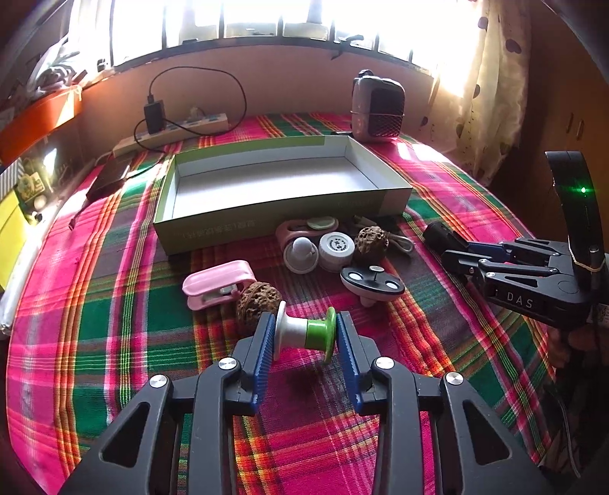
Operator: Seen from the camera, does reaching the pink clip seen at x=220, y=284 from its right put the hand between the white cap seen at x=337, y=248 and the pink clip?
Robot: yes
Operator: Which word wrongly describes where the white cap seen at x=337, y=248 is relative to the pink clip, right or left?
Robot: left
